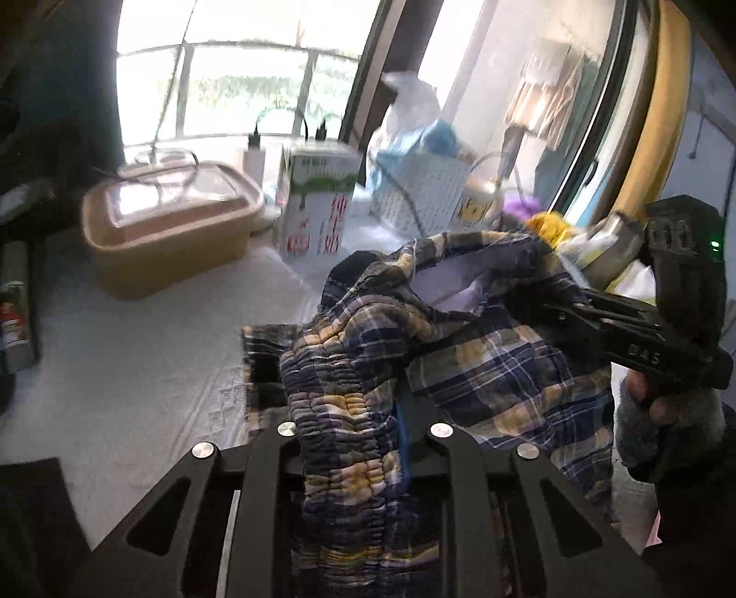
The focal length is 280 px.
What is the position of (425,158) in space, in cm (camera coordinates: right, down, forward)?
(6.9, -16.3, 28.0)

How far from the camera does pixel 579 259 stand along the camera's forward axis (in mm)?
376

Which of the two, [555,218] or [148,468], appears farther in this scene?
[555,218]

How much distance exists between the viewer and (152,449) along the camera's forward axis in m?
0.108

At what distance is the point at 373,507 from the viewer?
0.067 metres

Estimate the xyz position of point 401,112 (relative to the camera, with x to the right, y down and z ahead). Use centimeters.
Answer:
(5.0, -25.7, 31.3)

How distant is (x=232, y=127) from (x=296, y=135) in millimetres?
441

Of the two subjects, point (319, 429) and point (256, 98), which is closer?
point (319, 429)

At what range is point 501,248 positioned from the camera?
0.147m

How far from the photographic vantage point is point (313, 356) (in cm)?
9.7

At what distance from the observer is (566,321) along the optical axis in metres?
0.137

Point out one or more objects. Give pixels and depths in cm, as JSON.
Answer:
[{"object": "milk carton", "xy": [317, 202], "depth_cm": 23.5}, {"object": "pants", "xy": [461, 350], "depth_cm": 13.3}, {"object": "yellow-labelled container", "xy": [479, 202], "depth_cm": 37.2}, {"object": "white table", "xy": [137, 368], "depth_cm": 13.8}, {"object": "tan lidded tub", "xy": [170, 221], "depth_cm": 16.7}]

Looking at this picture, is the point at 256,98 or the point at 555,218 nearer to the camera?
the point at 555,218

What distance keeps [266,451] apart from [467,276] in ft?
0.419

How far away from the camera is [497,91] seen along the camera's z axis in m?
1.407

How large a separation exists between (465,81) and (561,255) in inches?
78.56

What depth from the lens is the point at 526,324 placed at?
0.153 meters

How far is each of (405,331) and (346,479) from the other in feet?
0.206
